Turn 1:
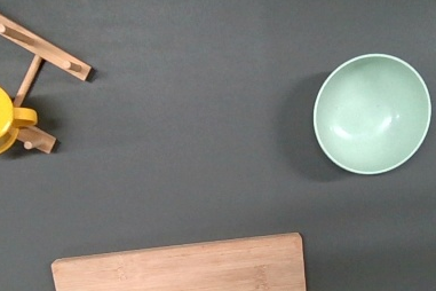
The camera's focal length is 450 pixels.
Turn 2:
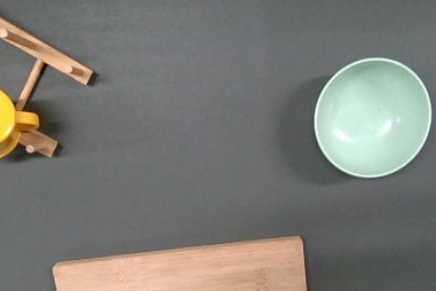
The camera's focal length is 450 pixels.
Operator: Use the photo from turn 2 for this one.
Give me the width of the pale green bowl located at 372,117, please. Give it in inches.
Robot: 5.4 inches
